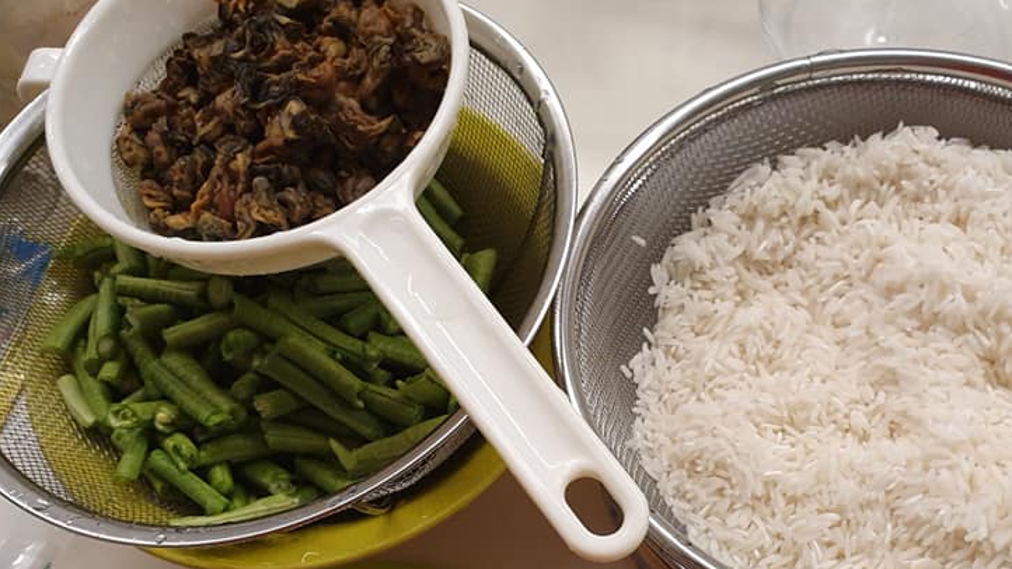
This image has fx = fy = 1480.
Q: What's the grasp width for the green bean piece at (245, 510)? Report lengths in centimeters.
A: roughly 0.8 centimeters
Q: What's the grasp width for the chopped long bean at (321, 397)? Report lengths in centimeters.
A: roughly 0.8 centimeters
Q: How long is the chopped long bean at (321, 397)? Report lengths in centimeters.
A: roughly 4.6 centimeters
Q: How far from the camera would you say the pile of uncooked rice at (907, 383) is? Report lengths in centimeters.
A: roughly 47.5 centimeters
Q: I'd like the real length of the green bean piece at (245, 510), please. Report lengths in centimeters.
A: roughly 4.6 centimeters
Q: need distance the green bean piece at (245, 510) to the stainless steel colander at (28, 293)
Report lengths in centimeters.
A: roughly 11.5 centimeters
